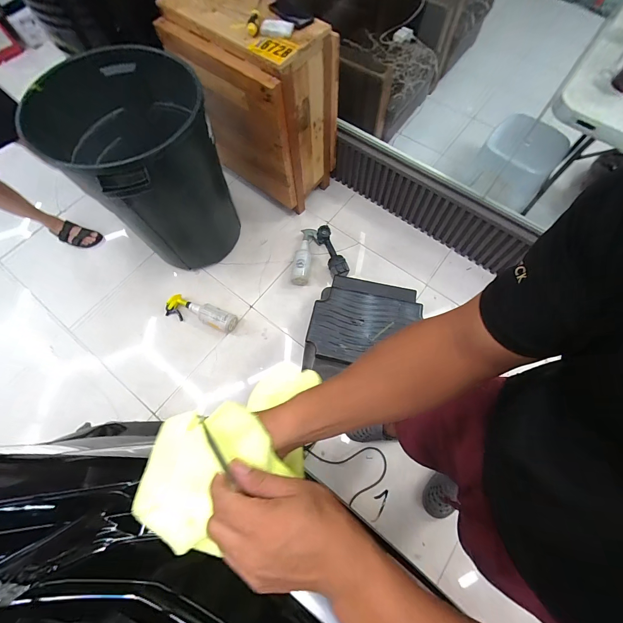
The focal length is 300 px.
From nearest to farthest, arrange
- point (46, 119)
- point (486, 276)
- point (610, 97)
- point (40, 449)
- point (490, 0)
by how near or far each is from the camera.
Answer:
point (40, 449), point (610, 97), point (46, 119), point (486, 276), point (490, 0)

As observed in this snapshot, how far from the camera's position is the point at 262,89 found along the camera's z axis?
983mm

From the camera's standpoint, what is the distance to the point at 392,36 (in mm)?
1413

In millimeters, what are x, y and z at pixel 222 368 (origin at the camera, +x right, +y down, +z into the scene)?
(-385, 248, 1334)

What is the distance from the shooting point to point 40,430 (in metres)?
1.224

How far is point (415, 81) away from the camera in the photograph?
138.3cm

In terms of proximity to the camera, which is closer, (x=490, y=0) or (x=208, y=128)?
(x=208, y=128)

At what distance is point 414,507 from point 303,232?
1238mm

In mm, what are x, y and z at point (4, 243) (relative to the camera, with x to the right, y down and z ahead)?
(-1743, -389, 1763)

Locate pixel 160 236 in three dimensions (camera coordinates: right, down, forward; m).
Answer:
(-0.605, -0.306, 1.223)

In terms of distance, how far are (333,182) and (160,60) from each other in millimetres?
840

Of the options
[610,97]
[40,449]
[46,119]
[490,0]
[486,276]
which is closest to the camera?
[40,449]

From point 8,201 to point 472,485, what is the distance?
190.5 cm

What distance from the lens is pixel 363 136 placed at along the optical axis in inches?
52.64

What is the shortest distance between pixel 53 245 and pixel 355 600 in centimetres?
195.4

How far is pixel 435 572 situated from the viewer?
39.99 inches

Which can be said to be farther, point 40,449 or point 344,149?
point 344,149

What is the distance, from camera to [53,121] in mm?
1081

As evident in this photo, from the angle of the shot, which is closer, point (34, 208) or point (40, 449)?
point (40, 449)

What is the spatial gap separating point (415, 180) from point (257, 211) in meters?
0.786

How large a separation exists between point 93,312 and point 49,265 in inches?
14.25

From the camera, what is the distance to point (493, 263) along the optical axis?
1325mm

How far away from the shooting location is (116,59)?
107.6cm
